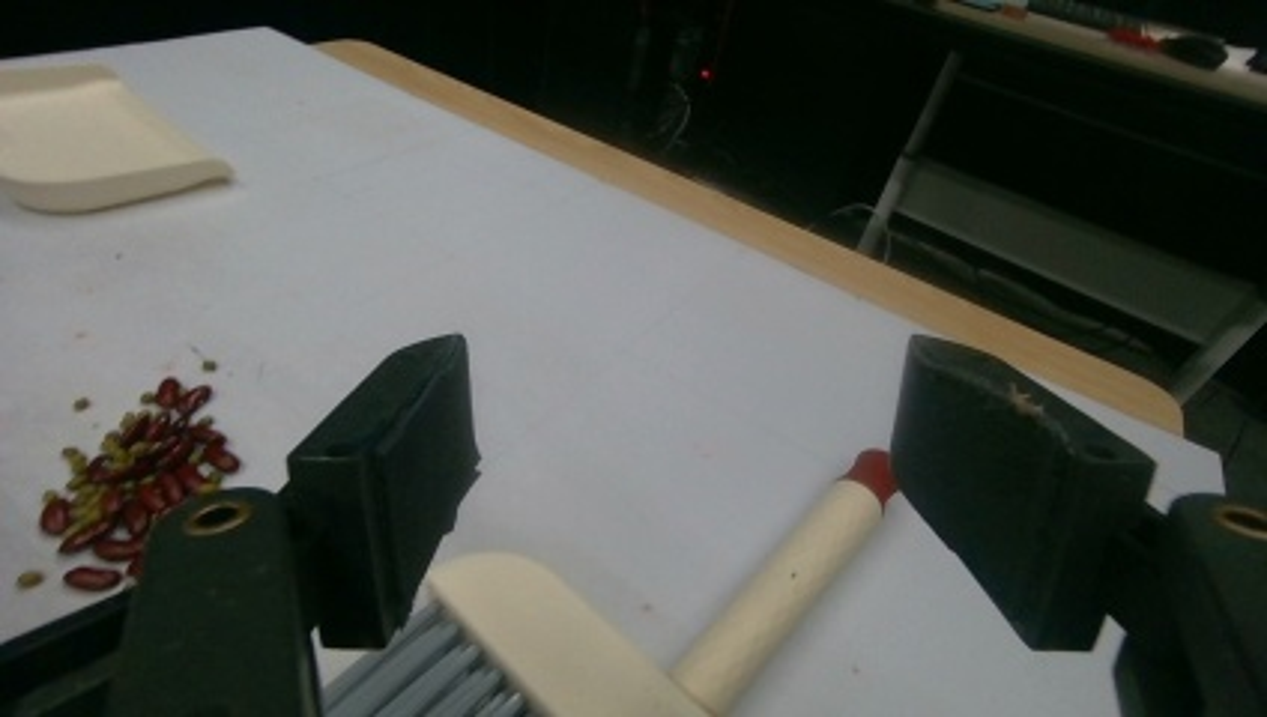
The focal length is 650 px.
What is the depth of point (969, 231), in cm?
155.6
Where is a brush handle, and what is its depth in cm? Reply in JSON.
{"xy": [727, 655], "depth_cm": 21.7}
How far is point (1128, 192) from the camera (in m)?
1.35
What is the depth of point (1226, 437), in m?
1.44
